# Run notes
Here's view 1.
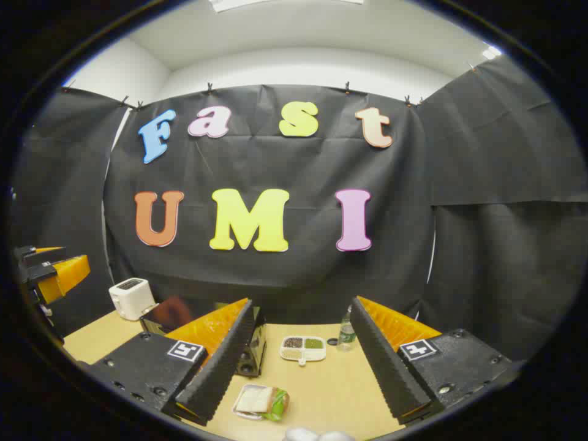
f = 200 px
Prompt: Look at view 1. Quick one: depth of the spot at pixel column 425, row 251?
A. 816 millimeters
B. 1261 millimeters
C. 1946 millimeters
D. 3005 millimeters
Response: A

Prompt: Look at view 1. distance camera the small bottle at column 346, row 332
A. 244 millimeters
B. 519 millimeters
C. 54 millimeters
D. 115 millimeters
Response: B

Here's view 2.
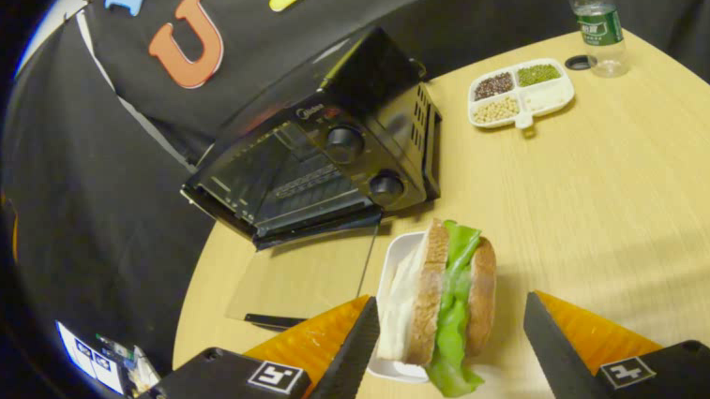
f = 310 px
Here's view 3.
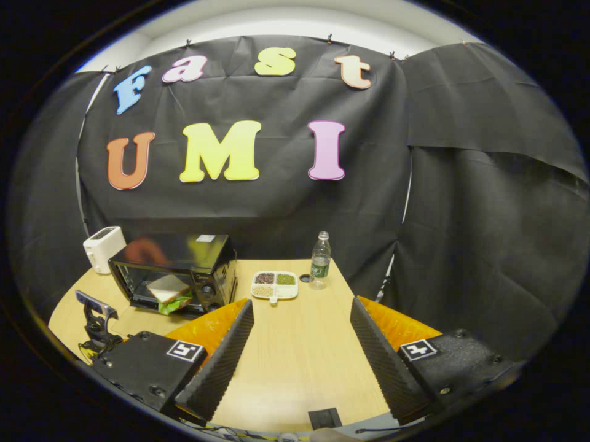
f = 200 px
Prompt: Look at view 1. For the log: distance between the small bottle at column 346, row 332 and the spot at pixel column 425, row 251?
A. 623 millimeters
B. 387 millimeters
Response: A

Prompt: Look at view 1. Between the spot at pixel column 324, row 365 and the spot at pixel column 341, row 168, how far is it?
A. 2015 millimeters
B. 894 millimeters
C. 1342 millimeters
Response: B

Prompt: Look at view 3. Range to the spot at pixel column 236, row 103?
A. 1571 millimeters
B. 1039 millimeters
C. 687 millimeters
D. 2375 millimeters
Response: C

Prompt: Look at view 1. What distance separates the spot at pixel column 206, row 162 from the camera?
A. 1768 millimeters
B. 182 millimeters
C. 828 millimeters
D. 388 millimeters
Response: C

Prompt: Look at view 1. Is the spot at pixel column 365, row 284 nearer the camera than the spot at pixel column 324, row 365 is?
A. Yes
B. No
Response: B

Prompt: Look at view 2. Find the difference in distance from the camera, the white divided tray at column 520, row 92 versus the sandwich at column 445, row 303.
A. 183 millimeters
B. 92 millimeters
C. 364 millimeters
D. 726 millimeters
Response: A

